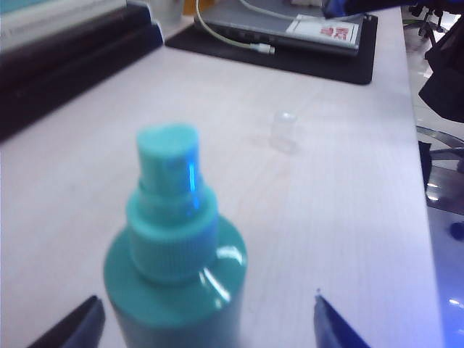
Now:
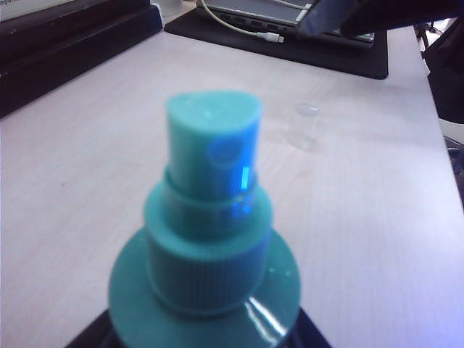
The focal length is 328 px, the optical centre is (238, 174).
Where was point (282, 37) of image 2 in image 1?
[273, 47]
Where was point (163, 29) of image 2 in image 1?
[163, 43]
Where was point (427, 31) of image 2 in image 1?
[434, 31]
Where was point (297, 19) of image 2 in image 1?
[287, 30]
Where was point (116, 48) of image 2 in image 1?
[119, 64]
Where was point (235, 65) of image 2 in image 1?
[228, 76]
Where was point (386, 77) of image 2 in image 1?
[369, 82]
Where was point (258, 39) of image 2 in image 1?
[251, 51]
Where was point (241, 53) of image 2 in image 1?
[234, 64]
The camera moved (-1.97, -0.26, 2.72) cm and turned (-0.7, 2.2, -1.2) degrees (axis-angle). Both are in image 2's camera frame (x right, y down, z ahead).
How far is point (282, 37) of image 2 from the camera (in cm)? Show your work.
Same point in image 1: (273, 47)
Lens distortion: small
With the camera's turn undone = (273, 47) rotated by (0.7, -2.2, 1.2) degrees = (263, 43)
Parallax in x = 263 - 282 = -19 px
Pixels from centre = 263 - 238 = 25 px
Depth = (focal length * move right - pixels from centre * move ahead) / parallax = (328 * (-1.97) - 25 * 2.72) / (-19) = (-646.16 - 68) / (-19) = -714.16 / (-19) = 37.6 cm
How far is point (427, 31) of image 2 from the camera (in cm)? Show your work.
Same point in image 1: (434, 31)
Lens distortion: small
With the camera's turn undone = (434, 31) rotated by (0.7, -2.2, 1.2) degrees = (421, 33)
Parallax in x = 421 - 427 = -6 px, too small to triangulate
Depth by eye ≈ 240.4 cm
